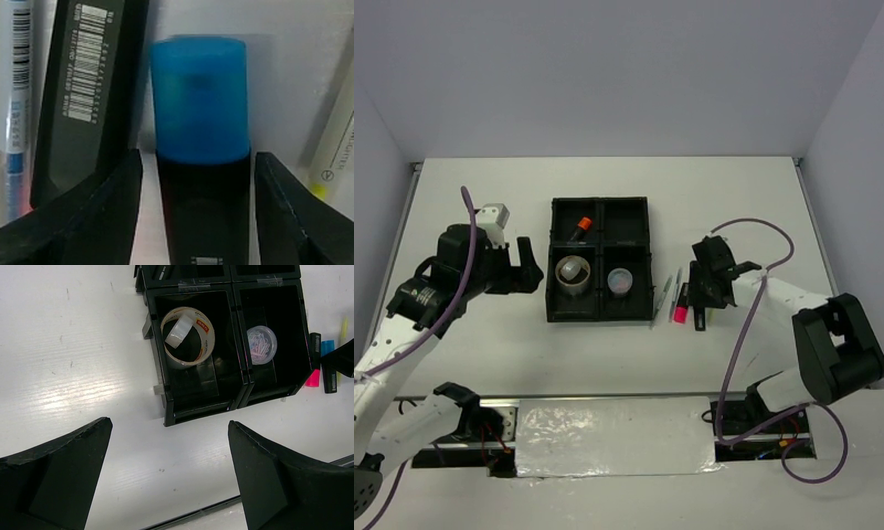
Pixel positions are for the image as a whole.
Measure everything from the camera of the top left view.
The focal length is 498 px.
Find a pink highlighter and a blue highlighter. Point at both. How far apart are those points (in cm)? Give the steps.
Pink highlighter: at (93, 85), depth ≈ 13.5 cm
Blue highlighter: at (200, 168), depth ≈ 13.5 cm
Gap across the image ≈ 3.7 cm
Depth gap = 13.5 − 13.5 = 0.0 cm
Distance = √(gap across the image² + depth gap²) = √(3.7² + 0.0²) = 3.7 cm
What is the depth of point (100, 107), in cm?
13.7
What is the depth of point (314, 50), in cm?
13.8
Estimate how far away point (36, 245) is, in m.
0.078
